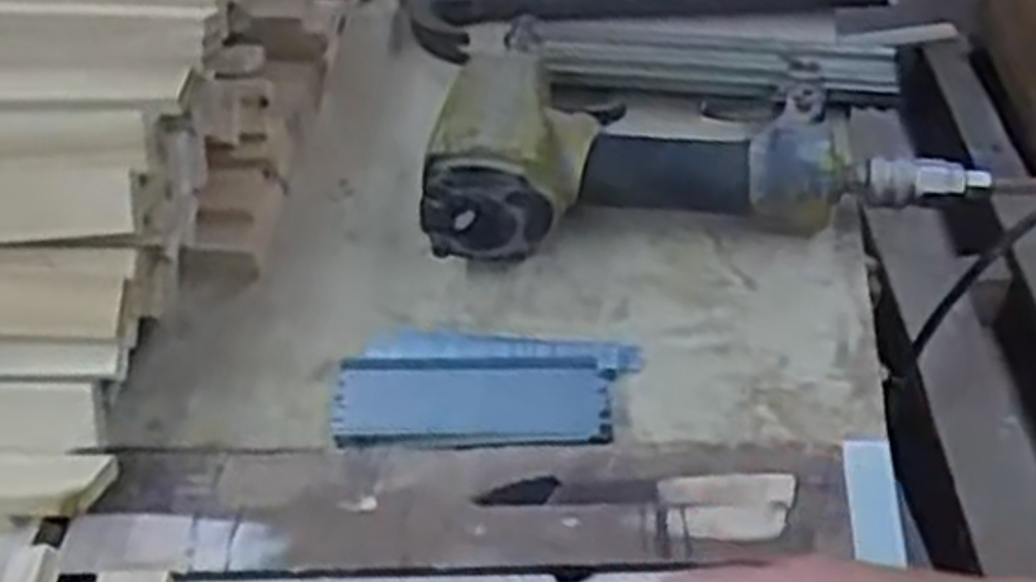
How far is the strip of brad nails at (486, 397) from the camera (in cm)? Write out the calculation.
Edges: (341, 366), (638, 370)
Real size ≈ 13.2 cm
Apparent size = √((638 − 341)² + (370 − 366)²) = 297 px
Focal length ≈ 1240 px
Distance from the camera = focal length × real size / apparent size = 1240 × 13.2 / 297 = 55.1 cm
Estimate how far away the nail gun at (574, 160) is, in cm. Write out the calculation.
Edges: (421, 178), (846, 135)
Real size ≈ 21.6 cm
Apparent size = √((846 − 421)² + (178 − 135)²) = 427 px
Distance from the camera = focal length × real size / apparent size = 1240 × 21.6 / 427 = 62.7 cm
